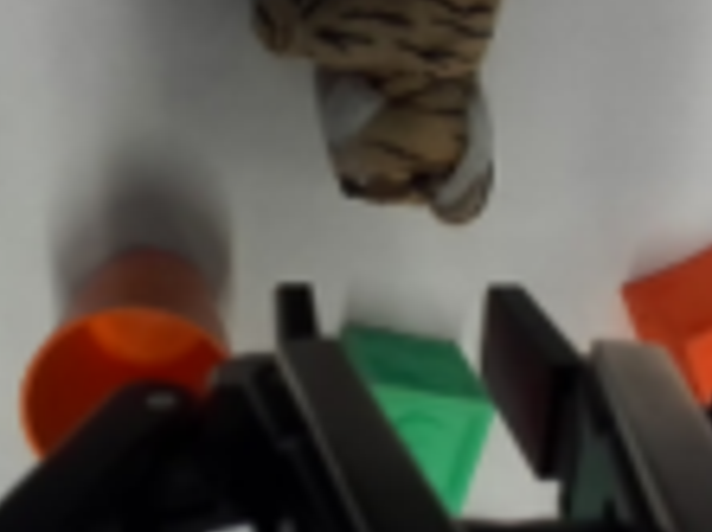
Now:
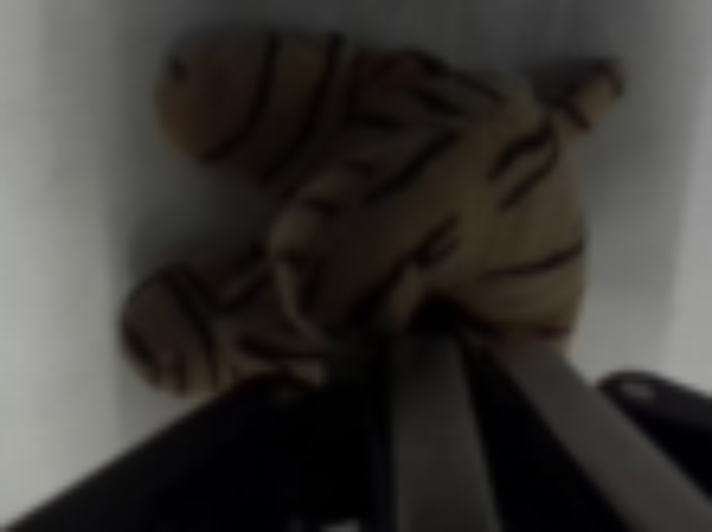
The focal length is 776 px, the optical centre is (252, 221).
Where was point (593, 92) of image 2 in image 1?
out of view
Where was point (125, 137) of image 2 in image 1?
out of view
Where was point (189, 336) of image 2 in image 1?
[297, 15]
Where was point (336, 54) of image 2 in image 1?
out of view
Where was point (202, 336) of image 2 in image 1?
[304, 14]
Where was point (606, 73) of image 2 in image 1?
out of view
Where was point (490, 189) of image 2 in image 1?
out of view
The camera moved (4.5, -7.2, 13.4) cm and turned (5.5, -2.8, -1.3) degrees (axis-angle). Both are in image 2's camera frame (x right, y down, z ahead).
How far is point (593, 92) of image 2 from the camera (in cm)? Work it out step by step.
In image 1: out of view, so can't triangulate
Depth ≈ 16.6 cm
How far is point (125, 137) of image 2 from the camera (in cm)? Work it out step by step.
In image 1: out of view, so can't triangulate
Depth ≈ 17.4 cm
